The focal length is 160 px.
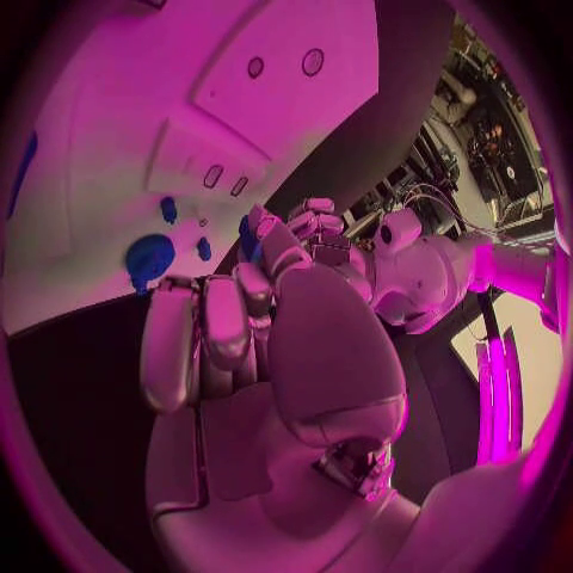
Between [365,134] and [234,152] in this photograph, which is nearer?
[234,152]

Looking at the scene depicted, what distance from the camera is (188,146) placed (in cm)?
9.0

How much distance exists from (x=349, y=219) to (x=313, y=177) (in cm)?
129.5

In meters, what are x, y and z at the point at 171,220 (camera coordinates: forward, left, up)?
(0.122, 0.102, 0.048)

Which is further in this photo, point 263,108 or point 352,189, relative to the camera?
point 352,189

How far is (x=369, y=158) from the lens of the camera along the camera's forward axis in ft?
0.90

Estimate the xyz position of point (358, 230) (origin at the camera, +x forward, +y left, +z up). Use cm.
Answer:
(129.6, -67.8, 38.8)

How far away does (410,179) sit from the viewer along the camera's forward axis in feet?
2.70

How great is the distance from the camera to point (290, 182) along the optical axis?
0.721ft

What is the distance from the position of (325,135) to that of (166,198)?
0.629 feet

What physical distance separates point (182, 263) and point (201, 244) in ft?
0.15

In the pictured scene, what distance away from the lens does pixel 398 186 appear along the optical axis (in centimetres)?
83.1

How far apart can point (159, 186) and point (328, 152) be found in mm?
221

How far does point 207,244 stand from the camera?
8.11 inches

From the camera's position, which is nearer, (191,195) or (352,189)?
(191,195)

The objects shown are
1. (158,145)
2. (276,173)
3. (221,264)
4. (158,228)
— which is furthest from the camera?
(221,264)

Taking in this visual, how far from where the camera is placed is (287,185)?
223 mm

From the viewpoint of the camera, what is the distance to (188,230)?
0.568 ft

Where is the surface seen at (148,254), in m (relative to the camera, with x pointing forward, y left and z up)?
(0.136, 0.144, 0.027)

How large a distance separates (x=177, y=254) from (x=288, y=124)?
0.623 feet

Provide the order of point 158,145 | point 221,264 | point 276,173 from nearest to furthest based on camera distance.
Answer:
point 158,145
point 276,173
point 221,264

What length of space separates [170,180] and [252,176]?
8.8 cm

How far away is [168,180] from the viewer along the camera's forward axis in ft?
0.33
